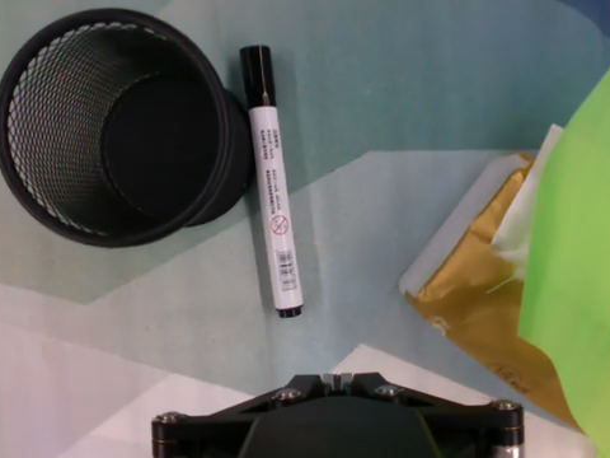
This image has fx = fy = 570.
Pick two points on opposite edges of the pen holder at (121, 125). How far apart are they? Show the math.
Real size ≈ 8.9 cm
Edges: (0, 167), (223, 88)
Size in pixels = sqrt((223 - 0)^2 + (167 - 88)^2) = 237 px
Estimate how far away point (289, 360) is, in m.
0.325
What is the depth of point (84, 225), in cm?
23.3
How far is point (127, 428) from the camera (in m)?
0.325
